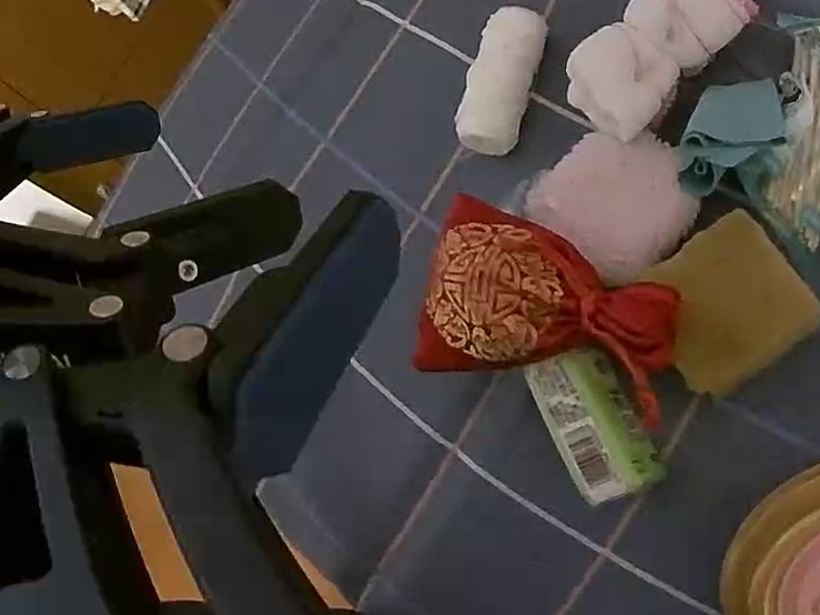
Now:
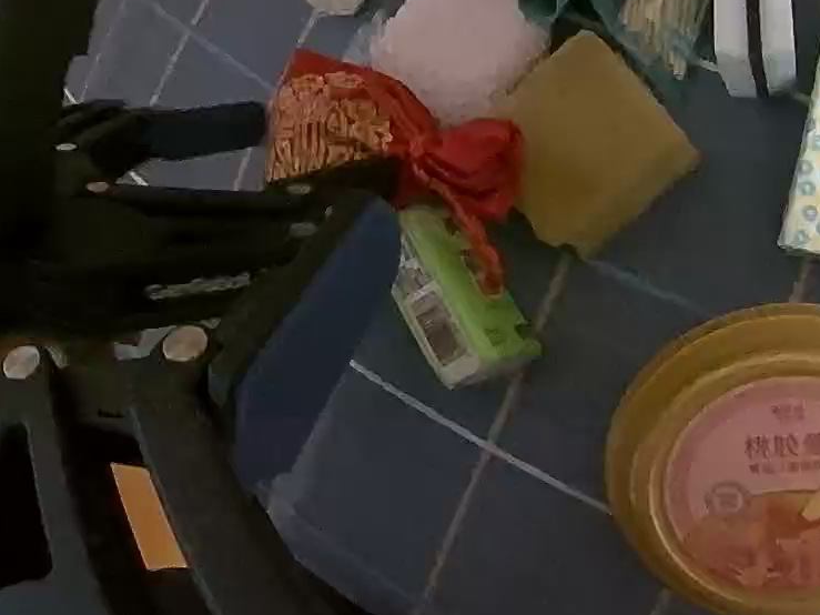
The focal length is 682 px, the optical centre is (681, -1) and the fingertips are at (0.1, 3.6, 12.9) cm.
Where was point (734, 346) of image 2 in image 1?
out of view
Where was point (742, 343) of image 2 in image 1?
out of view
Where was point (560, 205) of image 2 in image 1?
[711, 360]
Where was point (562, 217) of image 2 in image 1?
[711, 370]
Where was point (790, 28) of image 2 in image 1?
out of view
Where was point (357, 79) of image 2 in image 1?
[526, 233]
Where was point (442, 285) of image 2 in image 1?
[596, 420]
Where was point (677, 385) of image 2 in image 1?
[796, 513]
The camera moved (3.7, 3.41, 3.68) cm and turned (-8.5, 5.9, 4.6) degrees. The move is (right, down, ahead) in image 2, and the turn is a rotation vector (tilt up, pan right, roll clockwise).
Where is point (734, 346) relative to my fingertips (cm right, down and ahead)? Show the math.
Same point in image 1: out of view, so can't triangulate
Depth ≈ 19.4 cm
Right of the camera ≈ 1.6 cm
Down from the camera ≈ 10.9 cm
From the fingertips = (right, down, depth) - fingertips = (1.6, 10.9, 19.4) - (0.1, 3.6, 12.9) = (1.5, 7.3, 6.5) cm
Would closing now pinch that exact spot? no
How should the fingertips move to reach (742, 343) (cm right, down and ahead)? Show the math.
Same point in image 1: out of view, so can't triangulate
Depth ≈ 19.4 cm
Right of the camera ≈ 1.9 cm
Down from the camera ≈ 10.8 cm
From the fingertips = (right, down, depth) - fingertips = (1.9, 10.8, 19.4) - (0.1, 3.6, 12.9) = (1.8, 7.2, 6.5) cm
Would closing now pinch that exact spot? no
